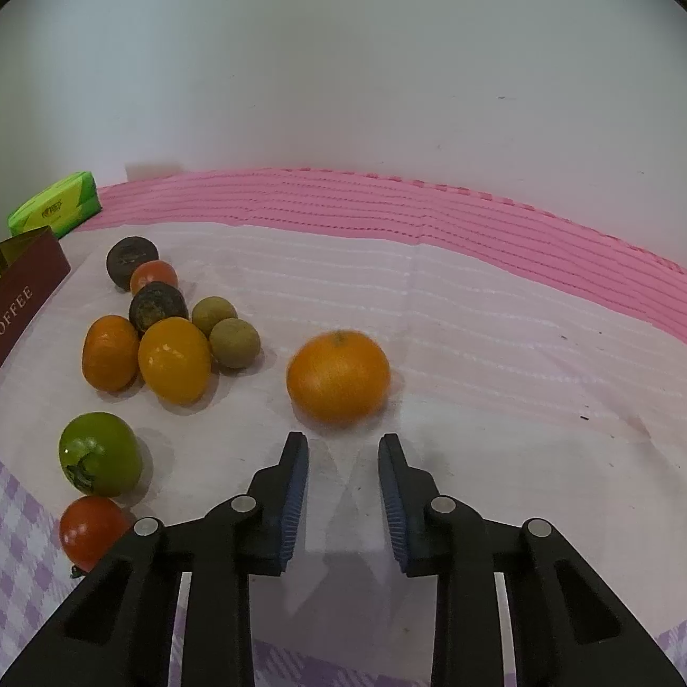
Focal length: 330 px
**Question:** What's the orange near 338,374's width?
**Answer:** 39 millimeters

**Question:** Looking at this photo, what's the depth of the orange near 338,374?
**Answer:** 114 millimeters

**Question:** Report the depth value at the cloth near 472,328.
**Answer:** 175 millimeters

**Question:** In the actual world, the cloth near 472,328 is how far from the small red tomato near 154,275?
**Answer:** 189 millimeters

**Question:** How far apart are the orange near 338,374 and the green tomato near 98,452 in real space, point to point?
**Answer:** 95 millimeters

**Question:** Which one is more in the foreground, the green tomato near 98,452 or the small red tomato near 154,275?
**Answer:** the green tomato

